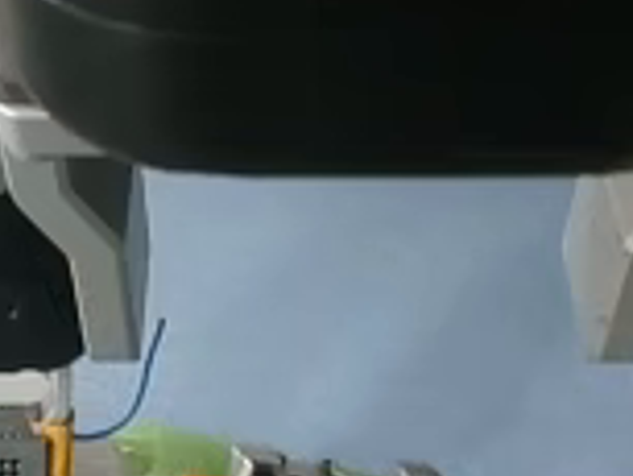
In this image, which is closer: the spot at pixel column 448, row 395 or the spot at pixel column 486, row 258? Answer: spot at pixel column 448, row 395
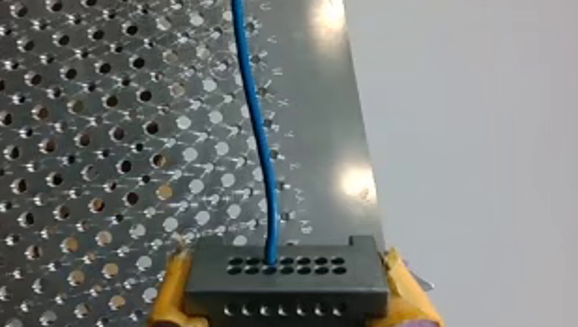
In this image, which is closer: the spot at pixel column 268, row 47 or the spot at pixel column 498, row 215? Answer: spot at pixel column 268, row 47
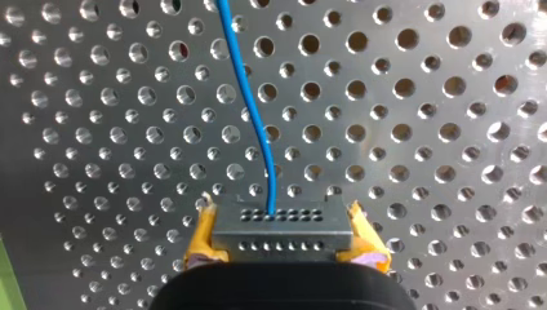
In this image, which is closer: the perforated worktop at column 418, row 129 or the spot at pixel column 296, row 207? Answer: spot at pixel column 296, row 207
